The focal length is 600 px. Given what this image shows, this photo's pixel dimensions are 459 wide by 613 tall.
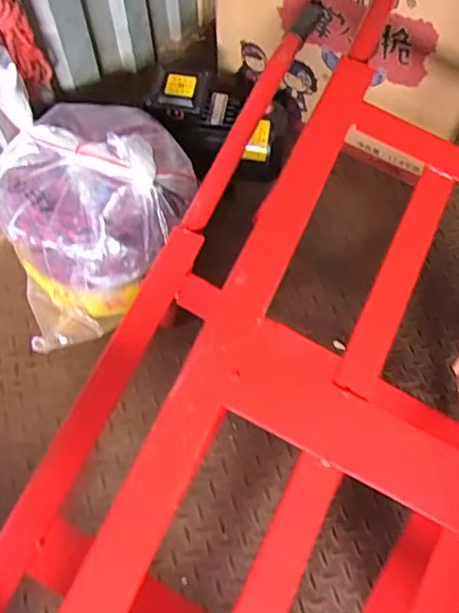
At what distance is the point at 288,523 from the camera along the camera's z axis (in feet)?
1.769

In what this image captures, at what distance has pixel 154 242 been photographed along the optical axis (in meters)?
1.067

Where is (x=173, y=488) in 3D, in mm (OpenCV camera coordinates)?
(-45, 149, 521)

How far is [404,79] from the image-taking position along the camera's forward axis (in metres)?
1.070

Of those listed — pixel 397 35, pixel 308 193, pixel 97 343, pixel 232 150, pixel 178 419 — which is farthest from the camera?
pixel 97 343

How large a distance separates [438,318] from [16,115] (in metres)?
0.861

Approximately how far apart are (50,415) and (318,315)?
1.709 feet

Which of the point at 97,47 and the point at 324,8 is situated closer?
the point at 324,8

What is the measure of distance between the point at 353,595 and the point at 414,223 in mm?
638

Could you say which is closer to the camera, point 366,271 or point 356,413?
point 356,413

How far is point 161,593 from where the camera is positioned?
70.3 cm

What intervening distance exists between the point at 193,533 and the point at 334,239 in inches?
23.68

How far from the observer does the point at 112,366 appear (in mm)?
787

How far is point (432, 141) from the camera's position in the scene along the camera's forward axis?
0.660m

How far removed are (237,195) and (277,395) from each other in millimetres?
736

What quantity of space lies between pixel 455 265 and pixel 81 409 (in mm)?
832

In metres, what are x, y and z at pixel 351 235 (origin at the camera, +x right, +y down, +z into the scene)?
(0.253, -0.148, 1.222)

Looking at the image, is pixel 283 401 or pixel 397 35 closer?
pixel 283 401

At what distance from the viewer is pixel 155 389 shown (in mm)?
1113

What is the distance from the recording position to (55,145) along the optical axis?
1064mm

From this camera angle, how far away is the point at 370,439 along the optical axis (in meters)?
0.550

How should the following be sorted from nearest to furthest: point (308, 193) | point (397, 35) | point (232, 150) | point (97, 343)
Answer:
point (308, 193), point (232, 150), point (397, 35), point (97, 343)

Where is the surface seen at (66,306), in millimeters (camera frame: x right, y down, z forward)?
(-301, -2, 1145)
